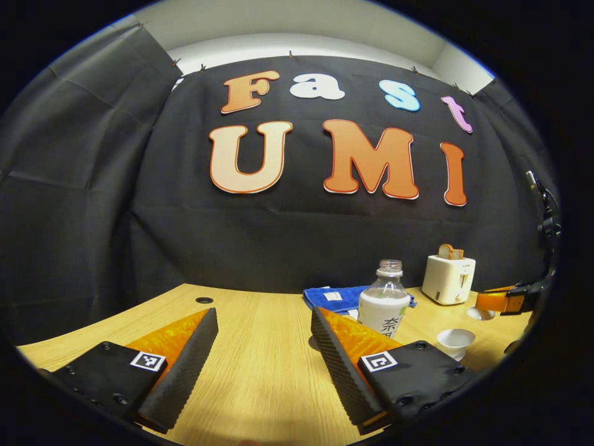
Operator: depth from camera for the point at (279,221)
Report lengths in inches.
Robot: 23.9
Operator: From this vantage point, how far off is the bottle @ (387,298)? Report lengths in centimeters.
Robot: 17.5
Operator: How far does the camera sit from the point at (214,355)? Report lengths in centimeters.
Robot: 23.6
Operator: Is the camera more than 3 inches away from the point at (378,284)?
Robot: yes
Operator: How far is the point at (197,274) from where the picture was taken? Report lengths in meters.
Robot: 0.599
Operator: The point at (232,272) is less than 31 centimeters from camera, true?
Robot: no
